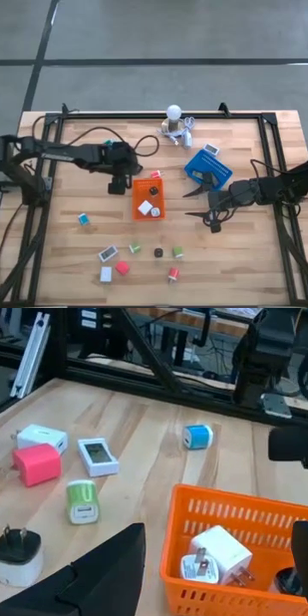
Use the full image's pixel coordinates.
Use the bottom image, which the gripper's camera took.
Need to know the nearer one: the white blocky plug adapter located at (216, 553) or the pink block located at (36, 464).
white blocky plug adapter
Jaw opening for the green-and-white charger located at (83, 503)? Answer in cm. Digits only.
2.9
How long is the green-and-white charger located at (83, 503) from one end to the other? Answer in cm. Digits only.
4.5
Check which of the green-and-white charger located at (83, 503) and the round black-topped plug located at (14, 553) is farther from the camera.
green-and-white charger
